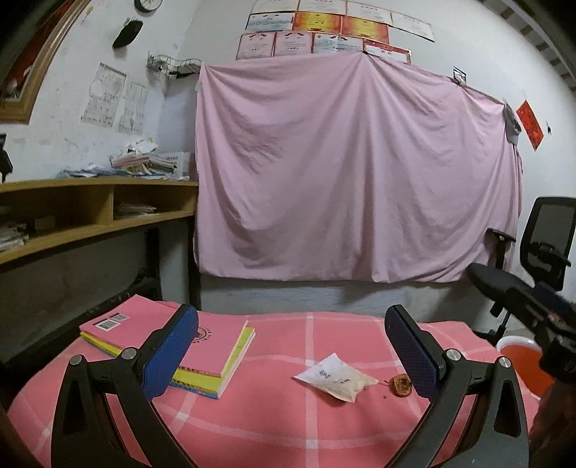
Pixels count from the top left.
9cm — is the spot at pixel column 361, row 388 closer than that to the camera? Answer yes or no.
No.
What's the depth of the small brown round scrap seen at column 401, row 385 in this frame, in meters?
Roughly 0.170m.
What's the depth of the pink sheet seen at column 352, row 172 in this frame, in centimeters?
Roughly 88.4cm.
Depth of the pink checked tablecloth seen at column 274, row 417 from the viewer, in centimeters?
Roughly 14.0cm.
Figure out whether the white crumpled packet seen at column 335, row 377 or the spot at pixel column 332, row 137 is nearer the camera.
The white crumpled packet seen at column 335, row 377.
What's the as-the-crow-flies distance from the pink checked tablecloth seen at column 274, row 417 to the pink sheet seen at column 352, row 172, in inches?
Roughly 35.9in.
